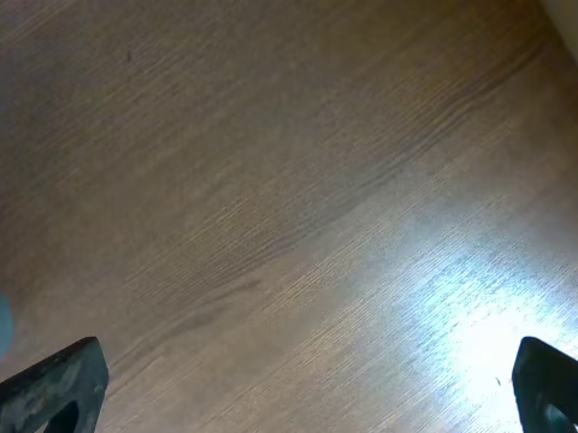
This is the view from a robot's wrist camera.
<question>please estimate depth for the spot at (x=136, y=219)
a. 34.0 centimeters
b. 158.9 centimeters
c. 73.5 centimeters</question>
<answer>a. 34.0 centimeters</answer>
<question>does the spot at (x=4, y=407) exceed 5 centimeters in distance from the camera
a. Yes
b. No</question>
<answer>a. Yes</answer>
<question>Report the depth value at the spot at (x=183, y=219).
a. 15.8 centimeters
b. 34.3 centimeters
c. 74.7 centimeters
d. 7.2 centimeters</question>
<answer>b. 34.3 centimeters</answer>
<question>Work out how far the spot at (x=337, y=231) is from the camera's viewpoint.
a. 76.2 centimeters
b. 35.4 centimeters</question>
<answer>b. 35.4 centimeters</answer>
